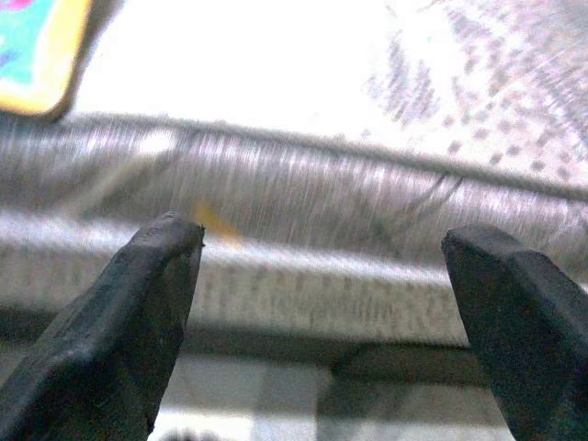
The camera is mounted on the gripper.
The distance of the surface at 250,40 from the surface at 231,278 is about 14 centimeters.
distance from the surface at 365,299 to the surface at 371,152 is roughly 11 centimeters
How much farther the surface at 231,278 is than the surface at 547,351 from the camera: 17 centimeters.
